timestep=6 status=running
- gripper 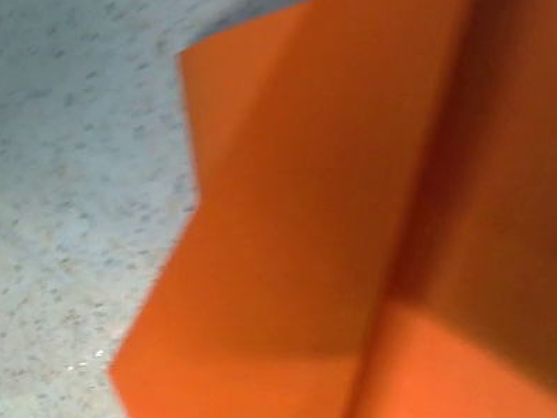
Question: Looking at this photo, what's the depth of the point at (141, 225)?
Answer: Around 17 centimetres.

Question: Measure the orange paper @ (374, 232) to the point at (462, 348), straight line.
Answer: Around 3 centimetres.

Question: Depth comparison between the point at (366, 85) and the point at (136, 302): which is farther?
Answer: The point at (136, 302).

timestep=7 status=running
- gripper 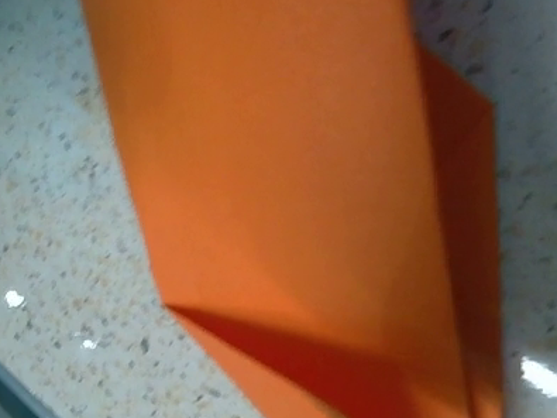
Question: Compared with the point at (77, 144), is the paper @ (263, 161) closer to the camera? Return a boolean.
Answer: True

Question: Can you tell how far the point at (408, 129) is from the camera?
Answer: Around 11 centimetres.

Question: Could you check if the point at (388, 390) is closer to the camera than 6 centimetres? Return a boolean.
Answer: False

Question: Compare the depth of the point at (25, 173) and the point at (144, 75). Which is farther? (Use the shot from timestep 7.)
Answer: The point at (25, 173).

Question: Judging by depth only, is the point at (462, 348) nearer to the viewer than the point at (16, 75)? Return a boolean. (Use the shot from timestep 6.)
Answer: True

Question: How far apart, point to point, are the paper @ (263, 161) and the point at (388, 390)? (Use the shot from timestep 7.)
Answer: Around 6 centimetres.

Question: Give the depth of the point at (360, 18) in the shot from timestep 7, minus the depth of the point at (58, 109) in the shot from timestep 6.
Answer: -8 centimetres.

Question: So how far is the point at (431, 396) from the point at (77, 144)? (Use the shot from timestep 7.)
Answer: Around 12 centimetres.

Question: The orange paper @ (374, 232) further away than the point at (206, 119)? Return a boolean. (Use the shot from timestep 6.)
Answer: False

